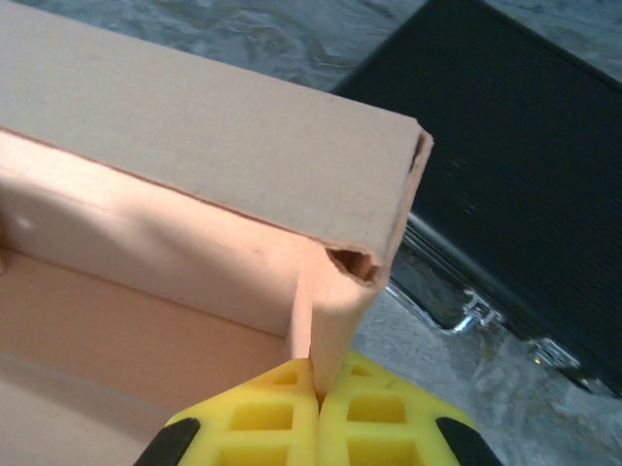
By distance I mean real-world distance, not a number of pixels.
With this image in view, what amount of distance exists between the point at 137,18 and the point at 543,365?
0.51m

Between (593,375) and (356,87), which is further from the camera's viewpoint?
(356,87)

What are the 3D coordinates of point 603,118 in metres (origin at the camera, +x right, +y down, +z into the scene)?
(0.220, -0.087, 0.284)

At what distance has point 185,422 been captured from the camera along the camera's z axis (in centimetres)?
6.3

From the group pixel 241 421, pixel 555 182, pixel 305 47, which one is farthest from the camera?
pixel 305 47

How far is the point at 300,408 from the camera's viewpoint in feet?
0.22

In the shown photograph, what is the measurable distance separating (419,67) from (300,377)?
291 mm

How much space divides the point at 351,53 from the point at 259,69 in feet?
0.31

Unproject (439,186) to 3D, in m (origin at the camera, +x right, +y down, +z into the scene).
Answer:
(0.091, -0.033, 0.269)

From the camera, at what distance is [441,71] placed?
302 millimetres

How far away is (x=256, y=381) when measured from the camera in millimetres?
79

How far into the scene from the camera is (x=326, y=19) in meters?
0.41

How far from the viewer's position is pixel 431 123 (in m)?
0.29

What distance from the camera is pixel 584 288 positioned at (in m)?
0.24

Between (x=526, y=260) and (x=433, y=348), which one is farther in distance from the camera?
(x=433, y=348)

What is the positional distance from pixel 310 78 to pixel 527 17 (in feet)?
0.82

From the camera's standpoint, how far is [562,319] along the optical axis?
23.9 centimetres
